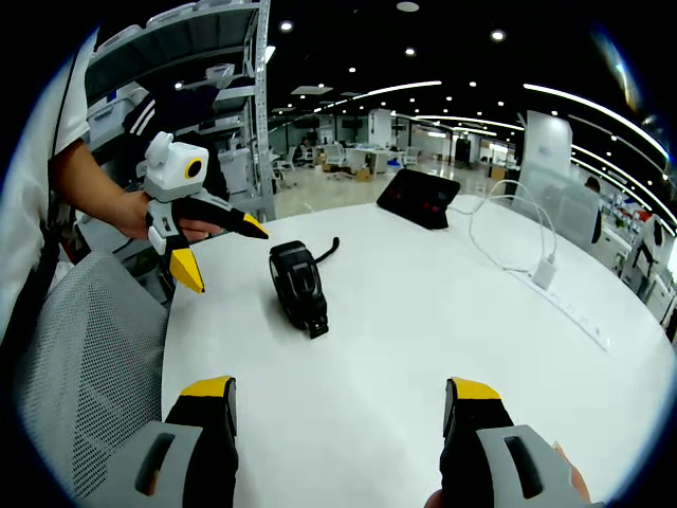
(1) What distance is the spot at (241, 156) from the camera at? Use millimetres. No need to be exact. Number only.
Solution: 1005
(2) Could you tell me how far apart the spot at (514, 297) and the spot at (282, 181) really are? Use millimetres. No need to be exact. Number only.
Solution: 4465
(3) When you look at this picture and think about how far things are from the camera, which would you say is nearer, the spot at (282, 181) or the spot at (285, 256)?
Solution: spot at (285, 256)
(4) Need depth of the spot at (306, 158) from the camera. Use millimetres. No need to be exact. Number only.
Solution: 5016
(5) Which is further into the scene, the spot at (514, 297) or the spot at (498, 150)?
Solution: spot at (498, 150)
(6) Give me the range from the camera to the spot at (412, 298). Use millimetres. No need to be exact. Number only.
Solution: 295
